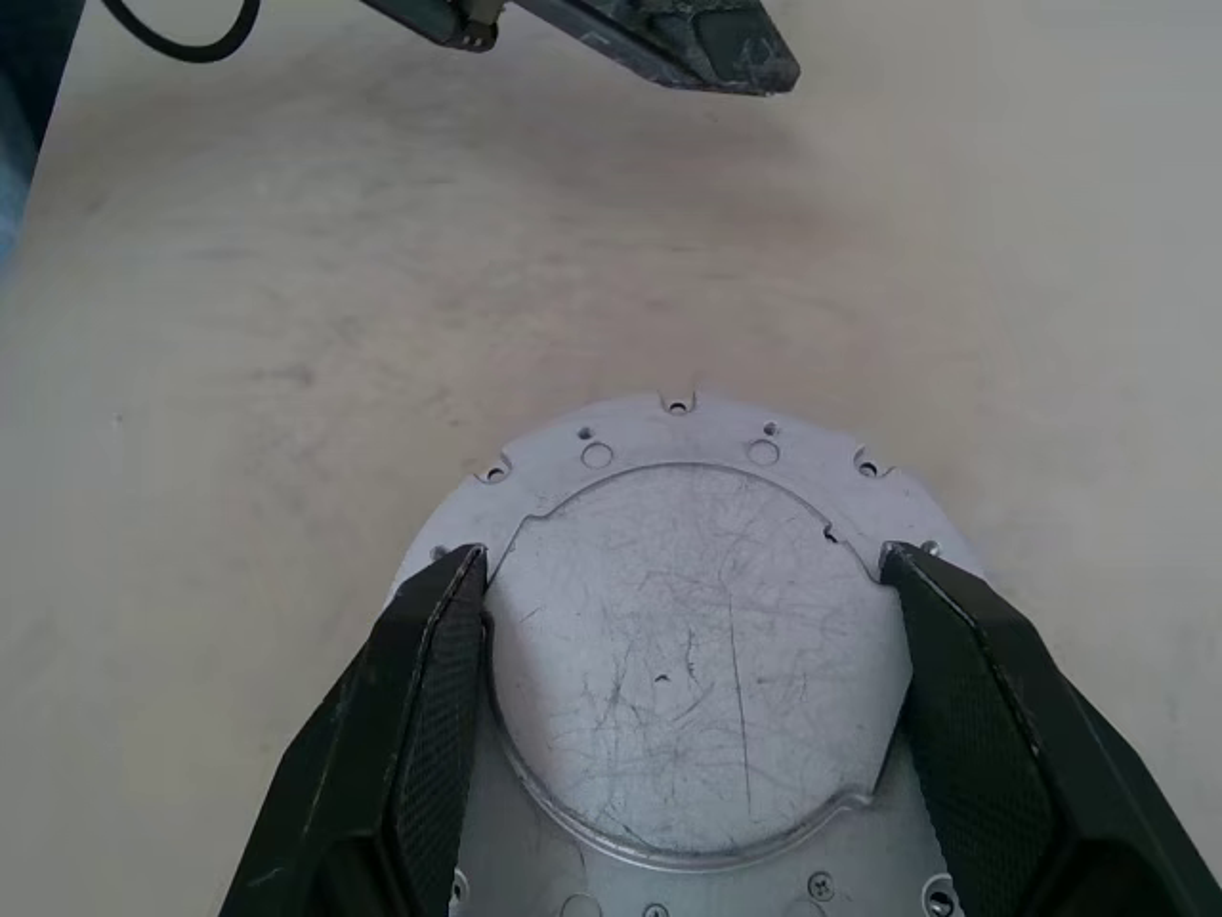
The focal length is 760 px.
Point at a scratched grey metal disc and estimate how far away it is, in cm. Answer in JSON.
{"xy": [701, 650], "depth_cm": 9.6}
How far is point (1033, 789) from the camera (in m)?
0.066
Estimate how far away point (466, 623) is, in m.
0.094
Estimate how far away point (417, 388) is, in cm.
17.1
